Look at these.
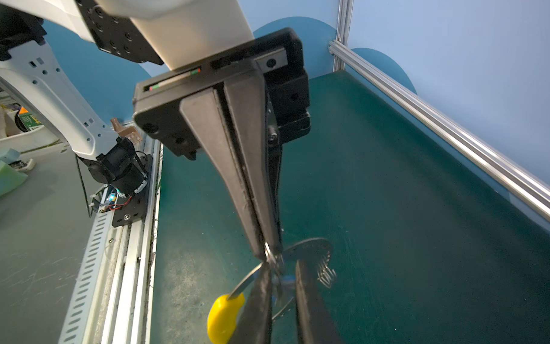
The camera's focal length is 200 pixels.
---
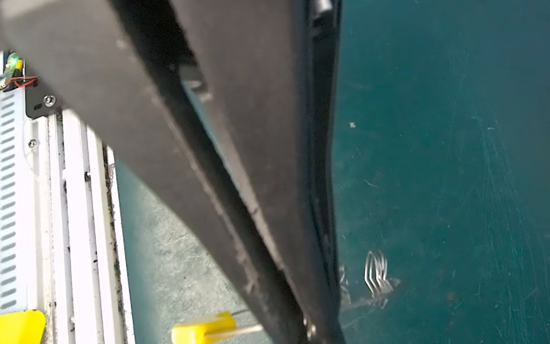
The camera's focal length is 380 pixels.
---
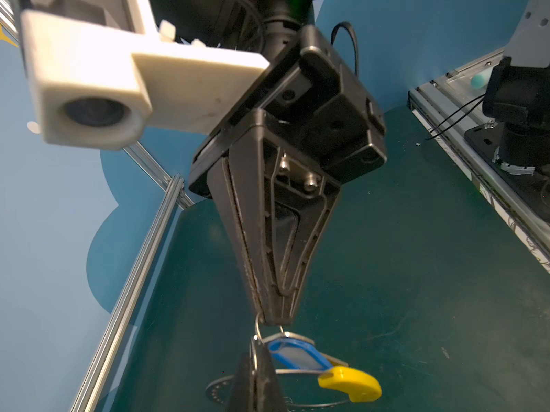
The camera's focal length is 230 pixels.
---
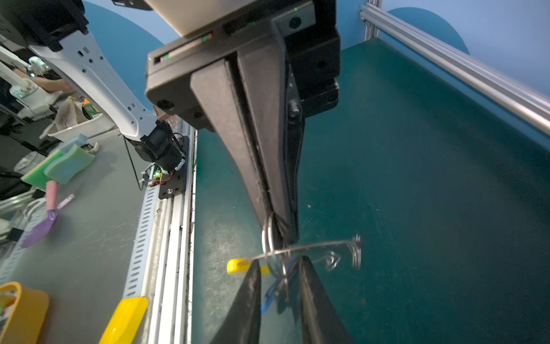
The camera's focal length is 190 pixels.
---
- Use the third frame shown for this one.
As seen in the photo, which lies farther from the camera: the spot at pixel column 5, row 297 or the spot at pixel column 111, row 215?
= spot at pixel column 111, row 215
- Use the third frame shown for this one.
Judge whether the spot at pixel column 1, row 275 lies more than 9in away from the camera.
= Yep.
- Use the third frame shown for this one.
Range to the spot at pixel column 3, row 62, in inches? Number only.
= 17.2
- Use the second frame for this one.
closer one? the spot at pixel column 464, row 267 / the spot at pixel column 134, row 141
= spot at pixel column 134, row 141
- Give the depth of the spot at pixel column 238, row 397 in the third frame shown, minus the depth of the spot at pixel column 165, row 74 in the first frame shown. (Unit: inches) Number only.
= -1.9
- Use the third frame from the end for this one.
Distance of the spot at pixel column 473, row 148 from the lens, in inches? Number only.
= 13.3
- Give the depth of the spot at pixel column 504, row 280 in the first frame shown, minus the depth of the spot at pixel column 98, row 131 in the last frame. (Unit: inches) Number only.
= -16.1
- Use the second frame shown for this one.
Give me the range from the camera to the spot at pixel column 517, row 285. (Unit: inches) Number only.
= 12.1
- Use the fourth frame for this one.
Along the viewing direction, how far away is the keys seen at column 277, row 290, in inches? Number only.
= 3.0
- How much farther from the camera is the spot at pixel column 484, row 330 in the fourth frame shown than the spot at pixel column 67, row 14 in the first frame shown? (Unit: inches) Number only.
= 3.0
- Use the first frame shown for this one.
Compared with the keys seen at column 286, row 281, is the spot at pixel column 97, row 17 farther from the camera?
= Yep.
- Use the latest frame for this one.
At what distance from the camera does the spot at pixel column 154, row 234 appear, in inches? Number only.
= 17.5
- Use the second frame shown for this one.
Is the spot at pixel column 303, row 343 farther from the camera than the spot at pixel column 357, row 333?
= Nope.
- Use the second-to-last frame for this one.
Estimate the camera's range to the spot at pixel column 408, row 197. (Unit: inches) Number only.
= 16.9
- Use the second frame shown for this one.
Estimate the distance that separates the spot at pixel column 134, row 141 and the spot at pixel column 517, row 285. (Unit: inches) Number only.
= 13.6
